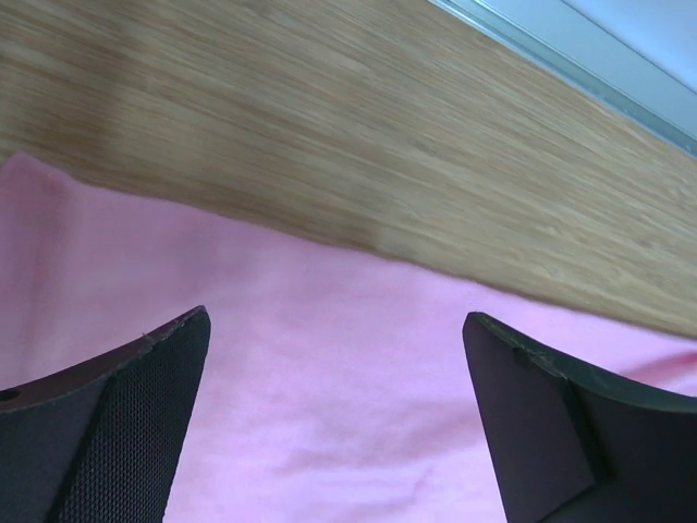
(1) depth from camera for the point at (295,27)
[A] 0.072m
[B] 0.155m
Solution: B
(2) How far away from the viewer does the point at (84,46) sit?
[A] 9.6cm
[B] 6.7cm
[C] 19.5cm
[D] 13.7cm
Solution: D
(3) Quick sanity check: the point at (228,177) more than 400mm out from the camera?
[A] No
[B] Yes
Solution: A
